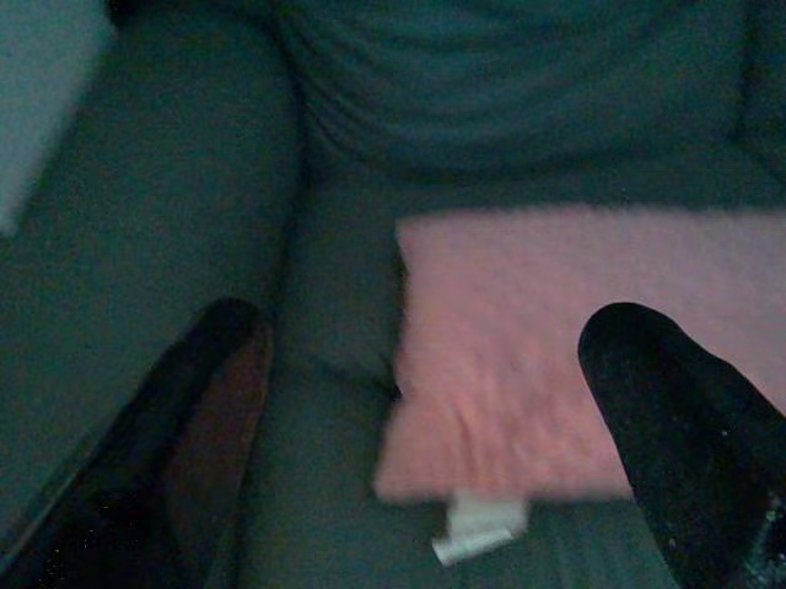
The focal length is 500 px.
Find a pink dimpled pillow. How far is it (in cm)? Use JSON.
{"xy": [495, 417], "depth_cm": 30.5}
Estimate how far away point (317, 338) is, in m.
0.42
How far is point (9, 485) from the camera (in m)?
0.26
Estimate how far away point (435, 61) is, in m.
0.48
